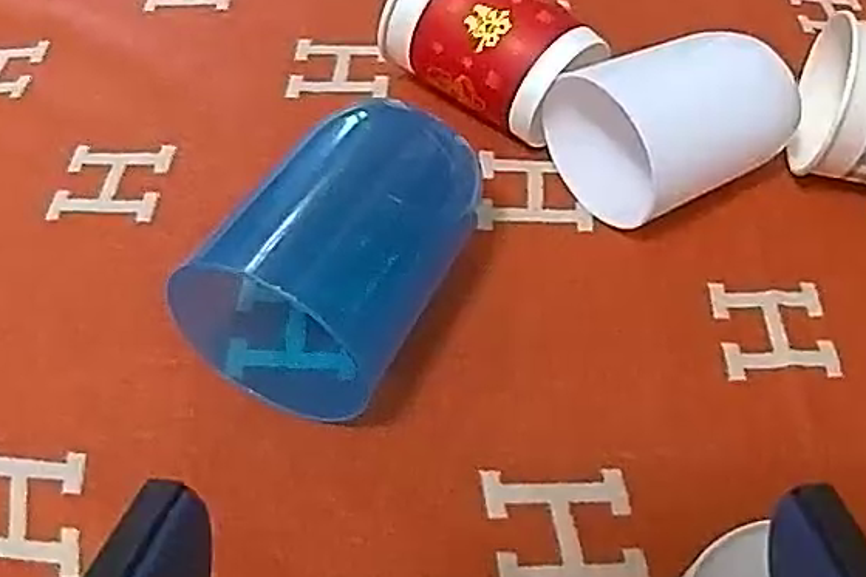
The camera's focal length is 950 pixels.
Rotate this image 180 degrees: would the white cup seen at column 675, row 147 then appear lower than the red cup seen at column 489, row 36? No.
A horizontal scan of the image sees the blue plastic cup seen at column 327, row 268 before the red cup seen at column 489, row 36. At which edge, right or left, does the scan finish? Right.
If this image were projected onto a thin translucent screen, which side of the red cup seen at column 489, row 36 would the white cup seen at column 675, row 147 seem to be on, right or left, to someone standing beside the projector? Right.
